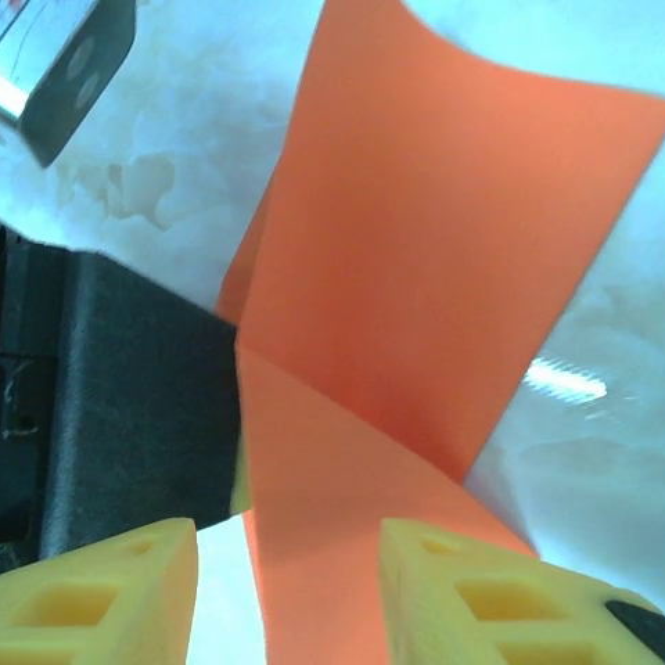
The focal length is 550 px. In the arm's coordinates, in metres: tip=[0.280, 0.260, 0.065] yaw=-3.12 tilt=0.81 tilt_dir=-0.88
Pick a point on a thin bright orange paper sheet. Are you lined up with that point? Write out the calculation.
Thin bright orange paper sheet: pixel (446, 194)
Going straight down, the gripper lands at: (407, 502)
Error right in the picture ≈ 0.015 m
Error up in the picture ≈ 0.079 m
Picture right, in the arm's axes = (cos(yaw), sin(yaw)) = (cos(-3.12), sin(-3.12)) = (-1.000, -0.022)
Picture up, in the arm's axes = (-sin(yaw), cos(yaw)) = (0.022, -1.000)
Move = error right · picture right + error up · picture up = 0.015 · (-1.000, -0.022) + 0.079 · (0.022, -1.000) = (-0.013, -0.079) m
Target = tip + move = (0.280, 0.260) + (-0.013, -0.079) = (0.267, 0.181) m
Distance to move = √((-0.013)² + (-0.079)²) = 0.080 m
Lined up (within 0.02 m)? 0.080 ≥ 0.02, so no
